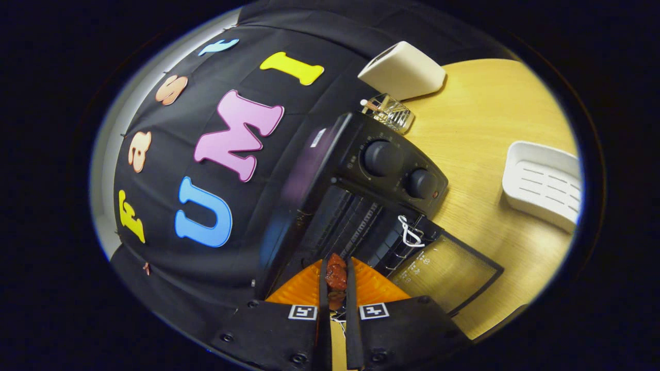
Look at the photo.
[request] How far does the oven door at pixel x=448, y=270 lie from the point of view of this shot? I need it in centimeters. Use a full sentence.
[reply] The oven door at pixel x=448, y=270 sits 16.1 cm from the camera.
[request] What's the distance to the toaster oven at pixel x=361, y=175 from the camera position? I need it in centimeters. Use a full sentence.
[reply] The toaster oven at pixel x=361, y=175 sits 14.9 cm from the camera.
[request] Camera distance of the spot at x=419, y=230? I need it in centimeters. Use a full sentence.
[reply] The distance between the lens and the spot at x=419, y=230 is 18.7 cm.
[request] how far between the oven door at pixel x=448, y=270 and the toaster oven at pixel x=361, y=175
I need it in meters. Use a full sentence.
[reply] The toaster oven at pixel x=361, y=175 lies at a distance from the oven door at pixel x=448, y=270 of about 0.186 m.
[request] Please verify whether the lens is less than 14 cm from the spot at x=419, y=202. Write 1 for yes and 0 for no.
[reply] 0
